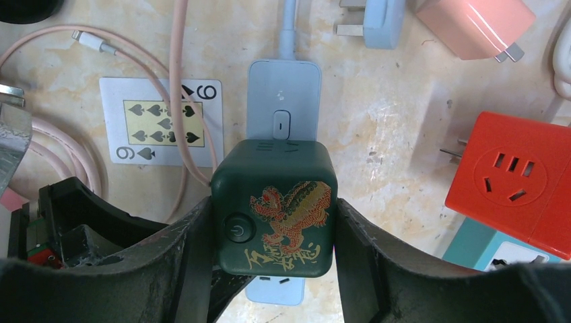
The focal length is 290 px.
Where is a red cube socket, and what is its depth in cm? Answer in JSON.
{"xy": [518, 171], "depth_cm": 14.5}
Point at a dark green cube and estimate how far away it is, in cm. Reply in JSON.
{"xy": [273, 205], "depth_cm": 12.4}
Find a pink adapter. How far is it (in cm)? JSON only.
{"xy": [471, 23], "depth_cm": 14.6}
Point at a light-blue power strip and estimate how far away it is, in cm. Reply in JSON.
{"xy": [283, 101], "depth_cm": 17.3}
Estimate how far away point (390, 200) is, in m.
0.216
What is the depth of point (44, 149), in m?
0.222
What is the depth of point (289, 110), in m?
0.174
